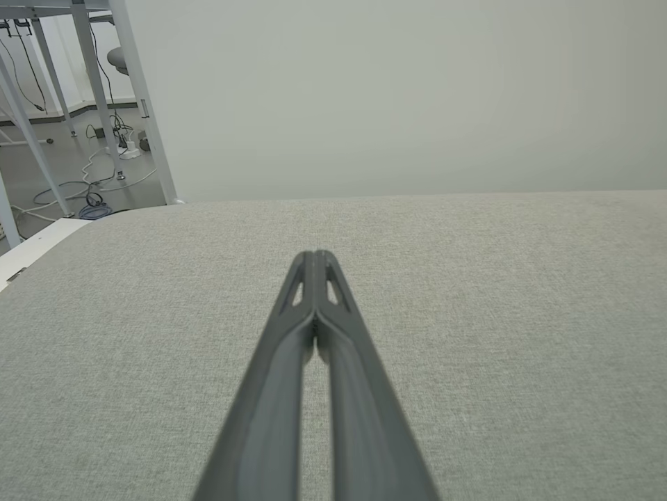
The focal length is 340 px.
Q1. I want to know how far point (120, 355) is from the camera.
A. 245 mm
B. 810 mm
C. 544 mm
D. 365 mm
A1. A. 245 mm

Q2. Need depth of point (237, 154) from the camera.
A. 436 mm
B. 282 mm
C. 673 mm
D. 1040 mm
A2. C. 673 mm

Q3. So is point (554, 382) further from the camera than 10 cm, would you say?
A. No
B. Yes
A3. B. Yes

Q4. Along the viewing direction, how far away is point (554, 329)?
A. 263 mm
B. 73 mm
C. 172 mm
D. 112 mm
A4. A. 263 mm

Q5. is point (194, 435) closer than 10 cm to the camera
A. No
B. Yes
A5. A. No

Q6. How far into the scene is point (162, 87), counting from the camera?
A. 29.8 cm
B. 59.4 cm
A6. B. 59.4 cm

